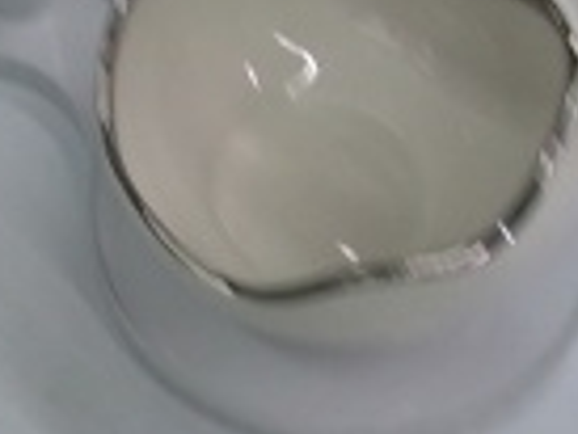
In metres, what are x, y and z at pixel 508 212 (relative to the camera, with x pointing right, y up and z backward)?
(0.048, 0.001, -0.225)

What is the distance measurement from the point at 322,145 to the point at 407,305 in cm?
10.5

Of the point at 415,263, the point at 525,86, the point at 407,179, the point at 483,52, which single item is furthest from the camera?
the point at 407,179

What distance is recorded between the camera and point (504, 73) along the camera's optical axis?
258 millimetres

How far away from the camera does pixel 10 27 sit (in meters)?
0.340

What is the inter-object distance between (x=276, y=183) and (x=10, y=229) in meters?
0.095

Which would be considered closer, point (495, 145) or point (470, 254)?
point (470, 254)

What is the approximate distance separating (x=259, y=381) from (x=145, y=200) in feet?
0.236

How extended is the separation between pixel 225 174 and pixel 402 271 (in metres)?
0.106

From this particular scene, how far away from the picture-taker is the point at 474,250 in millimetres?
223

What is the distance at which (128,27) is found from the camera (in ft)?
0.857

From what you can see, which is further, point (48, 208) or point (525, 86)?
point (48, 208)

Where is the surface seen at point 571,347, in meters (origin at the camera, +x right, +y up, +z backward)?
(0.085, -0.041, -0.310)

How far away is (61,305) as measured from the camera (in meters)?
0.305

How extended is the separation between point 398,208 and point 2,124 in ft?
0.484

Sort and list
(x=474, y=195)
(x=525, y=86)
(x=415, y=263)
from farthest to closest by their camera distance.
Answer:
(x=474, y=195) > (x=525, y=86) > (x=415, y=263)

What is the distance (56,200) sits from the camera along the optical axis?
1.057 ft

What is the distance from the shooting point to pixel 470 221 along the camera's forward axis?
28.6 cm

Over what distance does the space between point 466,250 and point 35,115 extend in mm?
183

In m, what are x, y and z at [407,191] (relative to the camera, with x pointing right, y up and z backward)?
(0.037, 0.008, -0.314)

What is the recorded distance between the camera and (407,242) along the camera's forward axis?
30.7cm

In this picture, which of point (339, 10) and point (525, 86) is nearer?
point (525, 86)

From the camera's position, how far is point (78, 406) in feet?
0.948
